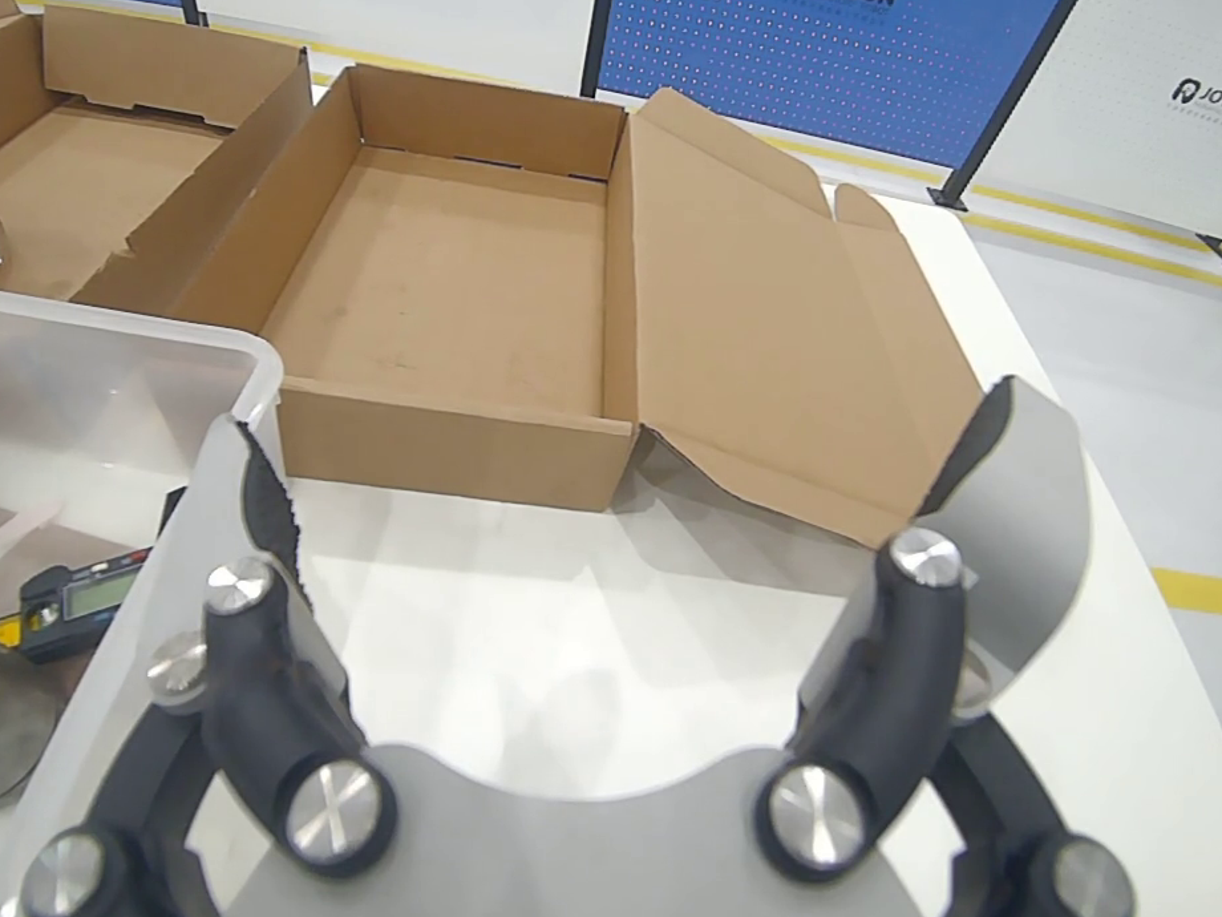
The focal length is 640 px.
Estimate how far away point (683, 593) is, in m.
0.299
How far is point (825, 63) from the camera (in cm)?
219.4
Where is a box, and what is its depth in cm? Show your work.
Location: (485, 283)
Edge pixels: (133, 241), (953, 340)
Size in pixels = √((953 − 133)² + (340 − 241)²) = 826 px
Physical size ≈ 51.9 cm
Depth = focal length × physical size ÷ size in pixels = 640 × 51.9 ÷ 826 = 40.2 cm
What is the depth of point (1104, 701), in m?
0.294
